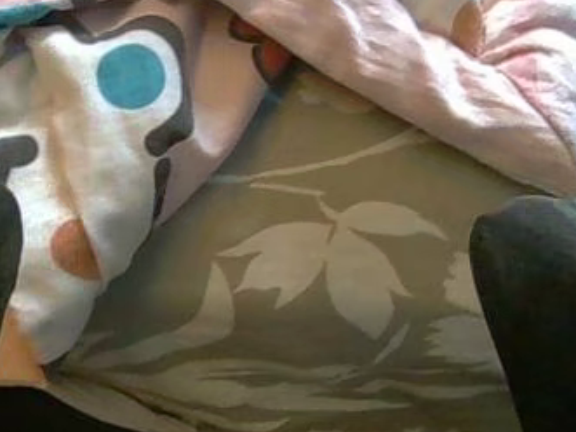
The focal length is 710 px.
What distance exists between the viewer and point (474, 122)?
0.268 meters

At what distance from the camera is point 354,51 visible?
10.73 inches

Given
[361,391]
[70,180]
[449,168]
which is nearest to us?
[70,180]

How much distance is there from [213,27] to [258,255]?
0.097 meters

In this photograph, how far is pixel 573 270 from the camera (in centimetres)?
8.1

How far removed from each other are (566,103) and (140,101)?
0.161 meters

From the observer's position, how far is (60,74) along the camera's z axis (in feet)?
0.864

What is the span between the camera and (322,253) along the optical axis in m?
0.293

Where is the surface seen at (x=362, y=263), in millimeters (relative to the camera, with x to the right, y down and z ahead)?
(29, 20, 293)

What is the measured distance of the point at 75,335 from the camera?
0.862 ft

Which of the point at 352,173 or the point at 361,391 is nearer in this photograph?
the point at 352,173

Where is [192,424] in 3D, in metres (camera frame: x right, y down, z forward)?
(-0.057, 0.122, 0.408)

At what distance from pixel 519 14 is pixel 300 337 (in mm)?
162

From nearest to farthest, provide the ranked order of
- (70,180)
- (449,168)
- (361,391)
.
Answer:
(70,180) → (449,168) → (361,391)

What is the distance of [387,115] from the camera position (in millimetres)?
291

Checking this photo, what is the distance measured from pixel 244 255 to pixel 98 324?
0.256 feet

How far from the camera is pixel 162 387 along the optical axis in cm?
36.2

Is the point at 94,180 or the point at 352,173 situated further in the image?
the point at 352,173

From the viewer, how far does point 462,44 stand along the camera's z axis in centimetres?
28.7

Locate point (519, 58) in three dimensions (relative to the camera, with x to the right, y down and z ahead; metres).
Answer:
(0.089, -0.061, 0.283)

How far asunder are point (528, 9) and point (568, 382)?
9.64 inches

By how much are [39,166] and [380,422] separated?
0.758 ft

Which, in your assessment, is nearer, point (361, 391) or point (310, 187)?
point (310, 187)
